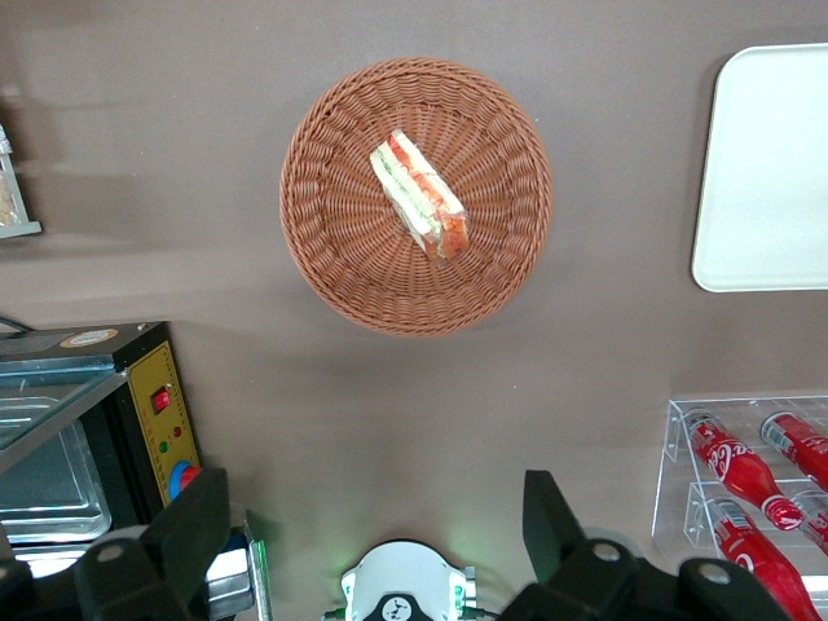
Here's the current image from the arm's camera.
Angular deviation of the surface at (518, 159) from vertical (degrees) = 36
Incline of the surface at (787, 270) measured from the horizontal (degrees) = 1
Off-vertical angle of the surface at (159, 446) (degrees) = 1
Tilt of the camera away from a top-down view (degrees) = 17
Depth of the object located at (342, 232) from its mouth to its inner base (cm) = 4.8
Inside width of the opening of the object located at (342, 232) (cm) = 27.5
